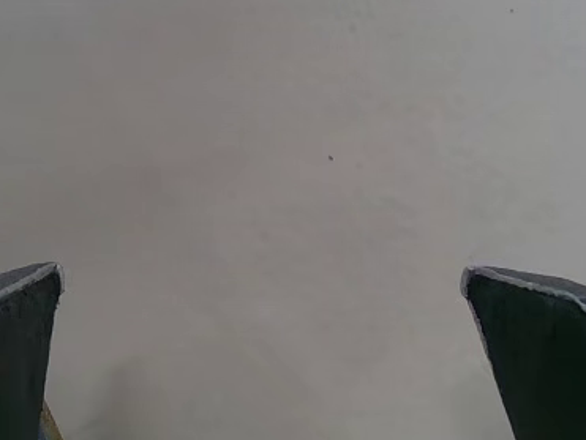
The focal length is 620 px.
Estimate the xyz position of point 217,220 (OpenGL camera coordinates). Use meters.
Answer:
(-0.019, 0.000, -0.154)

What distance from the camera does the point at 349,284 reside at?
5.96 inches

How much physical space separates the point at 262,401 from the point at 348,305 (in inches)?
1.23

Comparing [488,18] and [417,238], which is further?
[488,18]

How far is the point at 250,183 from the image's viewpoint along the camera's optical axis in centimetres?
16.3

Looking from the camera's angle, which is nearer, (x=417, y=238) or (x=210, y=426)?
(x=210, y=426)

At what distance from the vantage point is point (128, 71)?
176mm

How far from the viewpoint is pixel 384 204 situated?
16.7 centimetres

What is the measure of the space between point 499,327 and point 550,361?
0.01m

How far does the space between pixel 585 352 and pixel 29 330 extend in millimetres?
72

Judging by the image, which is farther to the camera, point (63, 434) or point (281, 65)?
point (281, 65)

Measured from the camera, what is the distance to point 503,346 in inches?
3.90

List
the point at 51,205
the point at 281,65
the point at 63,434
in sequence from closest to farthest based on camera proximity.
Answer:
the point at 63,434
the point at 51,205
the point at 281,65

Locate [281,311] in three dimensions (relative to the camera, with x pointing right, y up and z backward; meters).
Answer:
(-0.003, -0.021, -0.144)

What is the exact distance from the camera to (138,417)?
124 mm

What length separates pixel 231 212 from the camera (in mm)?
157

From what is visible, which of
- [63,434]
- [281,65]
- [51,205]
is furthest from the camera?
[281,65]

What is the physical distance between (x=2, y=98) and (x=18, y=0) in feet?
0.14

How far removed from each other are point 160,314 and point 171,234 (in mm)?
21

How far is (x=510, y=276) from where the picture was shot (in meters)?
0.10

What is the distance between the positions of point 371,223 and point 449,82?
0.06 meters

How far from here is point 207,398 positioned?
0.13 metres

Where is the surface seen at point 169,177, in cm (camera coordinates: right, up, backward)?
(-3.2, 1.1, -15.8)
